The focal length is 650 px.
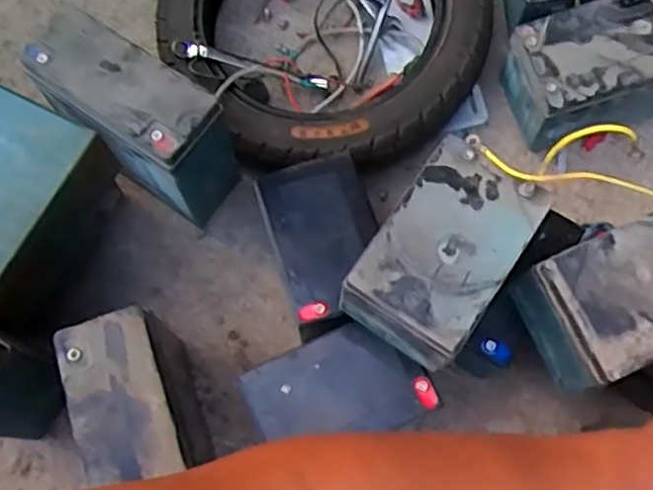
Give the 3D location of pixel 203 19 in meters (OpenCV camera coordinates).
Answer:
(-0.139, -0.253, 0.727)

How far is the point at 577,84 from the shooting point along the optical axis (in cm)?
62.4

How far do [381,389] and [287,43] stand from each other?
43.0 cm

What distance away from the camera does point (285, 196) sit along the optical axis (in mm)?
604

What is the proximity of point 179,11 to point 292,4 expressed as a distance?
14.4 centimetres

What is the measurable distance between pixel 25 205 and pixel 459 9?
510 millimetres

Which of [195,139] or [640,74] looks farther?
[640,74]

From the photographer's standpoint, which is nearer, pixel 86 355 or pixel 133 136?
pixel 86 355

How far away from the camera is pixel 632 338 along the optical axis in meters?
0.470

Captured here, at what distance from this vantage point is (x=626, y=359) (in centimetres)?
46.6

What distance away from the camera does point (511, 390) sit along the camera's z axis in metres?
0.647

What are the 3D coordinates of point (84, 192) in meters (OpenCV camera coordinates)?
(-0.207, -0.045, 0.551)

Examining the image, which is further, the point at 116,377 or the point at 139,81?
the point at 139,81

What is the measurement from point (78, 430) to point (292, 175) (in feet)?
0.930

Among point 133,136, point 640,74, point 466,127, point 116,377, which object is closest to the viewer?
point 116,377

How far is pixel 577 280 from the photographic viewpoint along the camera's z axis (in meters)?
0.482

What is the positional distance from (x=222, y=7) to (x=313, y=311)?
1.356 ft

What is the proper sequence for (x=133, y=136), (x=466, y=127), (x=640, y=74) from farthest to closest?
(x=466, y=127) > (x=640, y=74) > (x=133, y=136)

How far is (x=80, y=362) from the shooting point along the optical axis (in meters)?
0.478

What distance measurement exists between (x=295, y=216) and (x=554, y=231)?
0.238m

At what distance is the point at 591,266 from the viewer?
0.483 metres

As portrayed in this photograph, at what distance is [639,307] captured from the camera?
474 mm

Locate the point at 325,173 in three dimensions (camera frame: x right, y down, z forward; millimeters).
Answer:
(-2, -67, 616)
